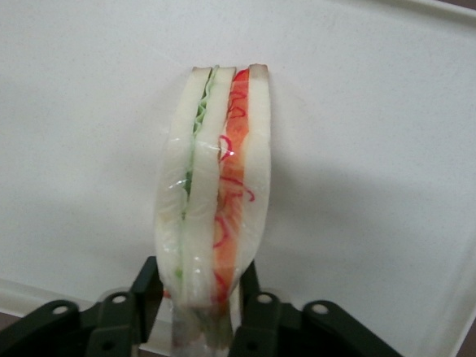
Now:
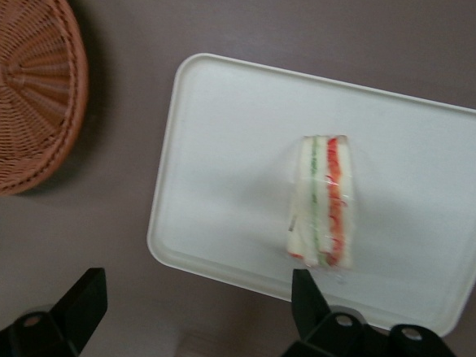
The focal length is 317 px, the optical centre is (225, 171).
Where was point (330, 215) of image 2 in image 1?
[218, 218]
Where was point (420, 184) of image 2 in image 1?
[393, 158]
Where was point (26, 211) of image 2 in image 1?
out of view
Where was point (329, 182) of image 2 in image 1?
[226, 150]
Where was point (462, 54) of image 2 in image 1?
out of view
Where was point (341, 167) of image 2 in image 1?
[251, 122]
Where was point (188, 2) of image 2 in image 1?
out of view
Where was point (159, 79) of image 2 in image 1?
out of view
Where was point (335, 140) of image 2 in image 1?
[246, 73]
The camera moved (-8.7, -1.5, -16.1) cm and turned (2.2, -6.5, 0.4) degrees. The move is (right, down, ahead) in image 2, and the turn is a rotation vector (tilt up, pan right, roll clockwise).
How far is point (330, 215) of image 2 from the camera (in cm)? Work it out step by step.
Match in image 1: (218, 218)
Lens distortion: small
Without the rotation = (218, 218) rotated by (-2.2, 6.5, -0.4) degrees = (254, 231)
Parallax in x = 254 - 330 = -76 px
Pixels from centre = 254 - 225 = 29 px
Depth = (focal length * move right - pixels from centre * move ahead) / parallax = (317 * (-8.7) - 29 * (-16.1)) / (-76) = (-2757.9 - (-466.9)) / (-76) = -2291 / (-76) = 30.1 cm
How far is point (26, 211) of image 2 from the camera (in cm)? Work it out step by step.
Match in image 1: out of view, so can't triangulate
Depth ~ 44.3 cm
